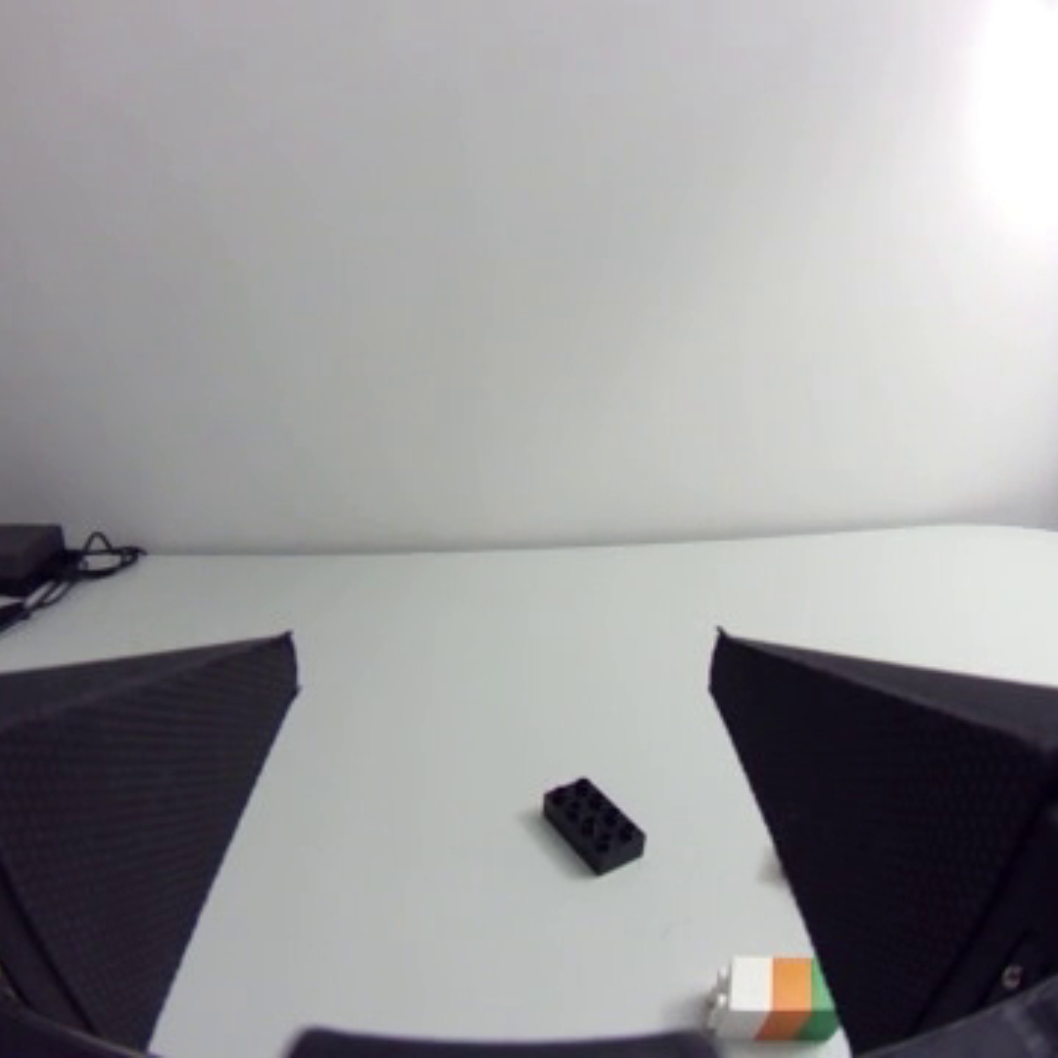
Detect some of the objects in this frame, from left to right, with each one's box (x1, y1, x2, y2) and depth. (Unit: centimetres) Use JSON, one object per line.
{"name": "black toy brick", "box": [544, 779, 644, 876], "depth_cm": 34.0}
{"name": "white orange green box", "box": [708, 955, 838, 1040], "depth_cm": 20.5}

